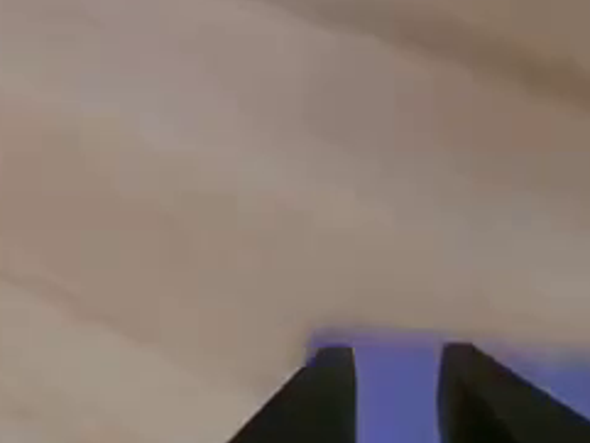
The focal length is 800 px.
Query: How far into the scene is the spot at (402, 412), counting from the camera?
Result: 17.4 cm
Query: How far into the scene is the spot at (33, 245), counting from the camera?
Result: 18.6 cm
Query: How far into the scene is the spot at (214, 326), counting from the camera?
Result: 18.0 cm
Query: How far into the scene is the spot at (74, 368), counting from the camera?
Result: 19.7 cm
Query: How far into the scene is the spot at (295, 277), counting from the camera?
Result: 16.9 cm
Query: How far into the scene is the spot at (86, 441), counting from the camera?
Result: 20.5 cm
